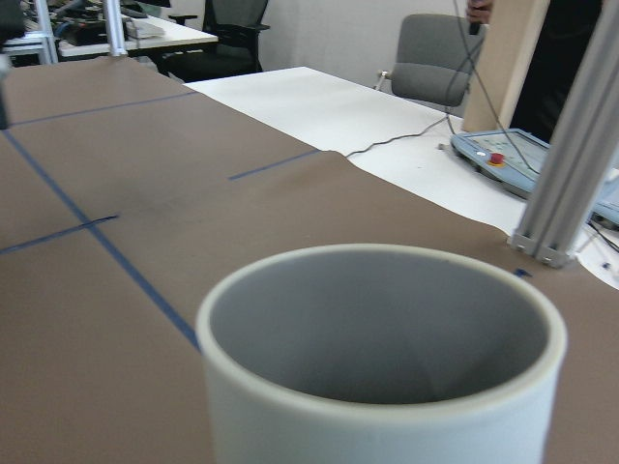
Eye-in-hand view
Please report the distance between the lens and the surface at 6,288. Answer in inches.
That's 17.8 in.
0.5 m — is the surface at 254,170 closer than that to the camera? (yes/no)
no
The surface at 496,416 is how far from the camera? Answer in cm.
About 8.3 cm.
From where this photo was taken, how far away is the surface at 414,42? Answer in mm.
That's 2330 mm.
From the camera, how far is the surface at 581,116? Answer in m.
Somewhere near 0.451 m.
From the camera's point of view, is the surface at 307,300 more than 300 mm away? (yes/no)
no
